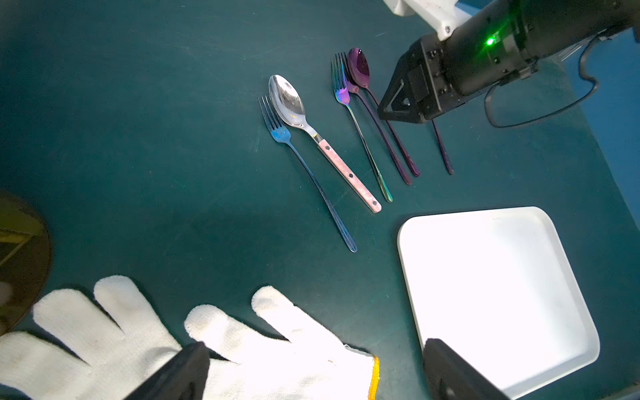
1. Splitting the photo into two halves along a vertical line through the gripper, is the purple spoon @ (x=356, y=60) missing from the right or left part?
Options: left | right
left
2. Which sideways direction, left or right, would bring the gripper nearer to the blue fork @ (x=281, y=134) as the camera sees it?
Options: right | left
left
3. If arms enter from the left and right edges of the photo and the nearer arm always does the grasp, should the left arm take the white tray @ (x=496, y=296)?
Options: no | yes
no
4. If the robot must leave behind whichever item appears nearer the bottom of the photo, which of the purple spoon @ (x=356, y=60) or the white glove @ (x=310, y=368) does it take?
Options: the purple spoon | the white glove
the purple spoon
